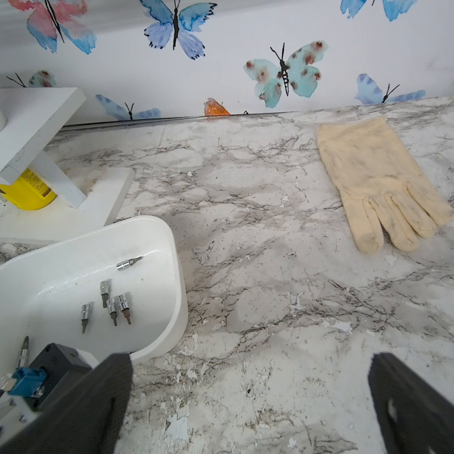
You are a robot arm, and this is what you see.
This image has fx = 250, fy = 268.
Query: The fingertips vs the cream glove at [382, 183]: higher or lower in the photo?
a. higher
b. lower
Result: b
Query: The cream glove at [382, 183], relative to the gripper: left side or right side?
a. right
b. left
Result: a
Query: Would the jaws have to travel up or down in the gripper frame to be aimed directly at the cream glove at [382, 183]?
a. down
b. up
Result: a
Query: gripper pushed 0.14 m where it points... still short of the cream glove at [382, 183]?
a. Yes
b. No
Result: a
